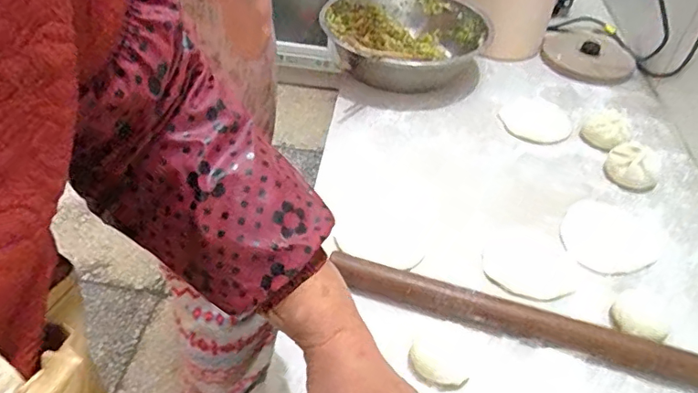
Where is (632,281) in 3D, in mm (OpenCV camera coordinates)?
(309, 93, 571)

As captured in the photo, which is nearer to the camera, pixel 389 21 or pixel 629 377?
pixel 629 377

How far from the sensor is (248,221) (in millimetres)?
316

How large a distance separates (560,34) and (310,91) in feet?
4.731

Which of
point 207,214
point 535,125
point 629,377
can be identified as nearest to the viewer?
point 207,214

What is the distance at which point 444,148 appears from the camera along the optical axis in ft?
2.391

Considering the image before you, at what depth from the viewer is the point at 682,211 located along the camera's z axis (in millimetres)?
670

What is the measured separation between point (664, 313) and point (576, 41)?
0.596 m

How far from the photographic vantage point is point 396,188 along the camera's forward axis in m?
0.705

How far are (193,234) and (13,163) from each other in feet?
0.603

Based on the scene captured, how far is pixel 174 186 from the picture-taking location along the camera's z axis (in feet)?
1.014

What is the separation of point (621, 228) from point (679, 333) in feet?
0.469

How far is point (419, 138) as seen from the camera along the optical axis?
73.4cm

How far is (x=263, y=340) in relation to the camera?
3.550ft

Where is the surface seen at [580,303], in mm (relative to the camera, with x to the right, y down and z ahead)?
(240, 111, 544)

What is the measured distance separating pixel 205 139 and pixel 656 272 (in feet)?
1.709

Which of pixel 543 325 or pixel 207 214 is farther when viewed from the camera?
pixel 543 325

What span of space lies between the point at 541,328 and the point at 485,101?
1.417 ft

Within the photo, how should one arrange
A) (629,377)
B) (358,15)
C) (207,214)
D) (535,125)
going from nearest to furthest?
(207,214) → (629,377) → (535,125) → (358,15)

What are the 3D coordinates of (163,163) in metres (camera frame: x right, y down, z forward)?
(-0.109, -0.020, 0.308)

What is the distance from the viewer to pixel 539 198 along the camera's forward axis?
0.672 m

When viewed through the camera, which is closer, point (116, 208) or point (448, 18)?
point (116, 208)

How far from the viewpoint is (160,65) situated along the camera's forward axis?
27.6cm
